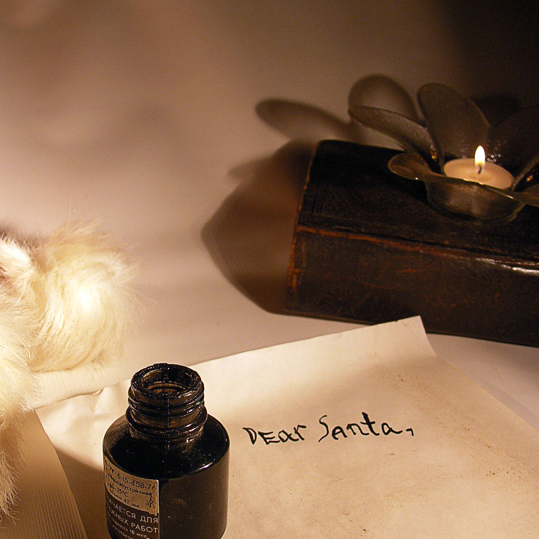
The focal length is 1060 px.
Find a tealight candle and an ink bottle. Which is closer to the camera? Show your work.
Tealight candle: pixel (479, 171), depth ≈ 56.1 cm
Ink bottle: pixel (166, 468), depth ≈ 39.9 cm
Depths: 39.9 < 56.1
Answer: ink bottle
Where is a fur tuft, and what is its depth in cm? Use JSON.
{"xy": [68, 294], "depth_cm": 49.7}
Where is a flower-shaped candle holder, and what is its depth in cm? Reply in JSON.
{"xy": [498, 150], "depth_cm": 60.5}
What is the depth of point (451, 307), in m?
0.553
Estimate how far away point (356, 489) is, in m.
0.458
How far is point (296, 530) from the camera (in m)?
0.437
